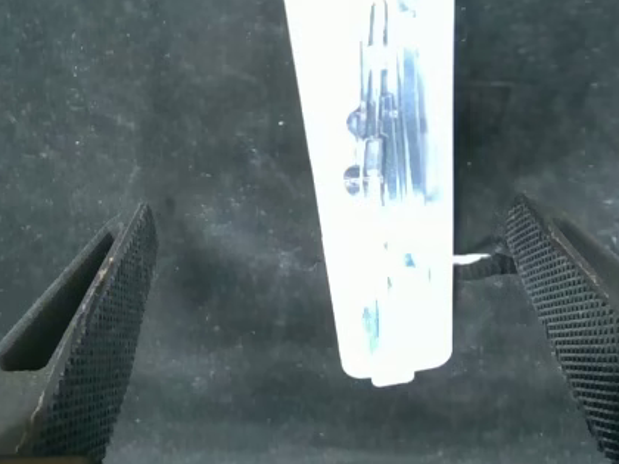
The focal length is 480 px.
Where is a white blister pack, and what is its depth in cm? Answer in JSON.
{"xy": [369, 16], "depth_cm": 10.2}
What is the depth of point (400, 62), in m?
0.107
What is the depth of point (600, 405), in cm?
8.4
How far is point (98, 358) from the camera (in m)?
0.087
